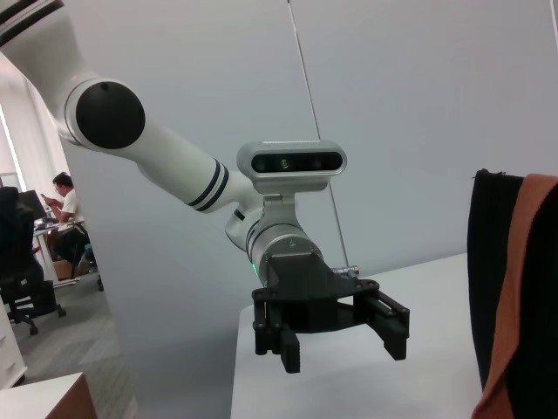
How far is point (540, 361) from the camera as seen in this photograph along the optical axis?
298 mm

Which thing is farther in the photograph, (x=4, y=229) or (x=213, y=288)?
(x=4, y=229)

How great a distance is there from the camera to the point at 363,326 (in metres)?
0.645

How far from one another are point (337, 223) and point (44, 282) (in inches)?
137.37

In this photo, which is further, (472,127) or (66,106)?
(472,127)

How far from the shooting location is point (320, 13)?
80.4 centimetres

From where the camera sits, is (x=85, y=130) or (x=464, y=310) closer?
(x=85, y=130)

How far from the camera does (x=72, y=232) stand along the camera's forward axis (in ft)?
15.339

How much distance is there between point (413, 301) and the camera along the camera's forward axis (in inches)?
27.40

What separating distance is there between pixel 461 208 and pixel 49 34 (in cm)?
66.2

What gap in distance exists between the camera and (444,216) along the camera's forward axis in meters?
0.861

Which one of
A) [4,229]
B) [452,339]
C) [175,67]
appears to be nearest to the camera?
[452,339]

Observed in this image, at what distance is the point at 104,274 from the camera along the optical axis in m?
0.834

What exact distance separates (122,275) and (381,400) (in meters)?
0.503

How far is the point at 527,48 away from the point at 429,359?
1.810ft

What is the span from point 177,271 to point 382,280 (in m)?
0.322

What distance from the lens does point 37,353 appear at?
3.148 metres

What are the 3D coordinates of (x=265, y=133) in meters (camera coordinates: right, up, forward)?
(-0.030, 0.120, 0.823)

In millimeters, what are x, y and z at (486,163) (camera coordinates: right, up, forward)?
(322, 76, 852)

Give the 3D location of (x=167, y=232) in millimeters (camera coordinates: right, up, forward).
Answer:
(-184, -34, 831)

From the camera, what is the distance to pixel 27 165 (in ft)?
15.684

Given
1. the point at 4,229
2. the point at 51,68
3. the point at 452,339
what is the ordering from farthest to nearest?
the point at 4,229, the point at 452,339, the point at 51,68

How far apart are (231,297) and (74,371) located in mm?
2198
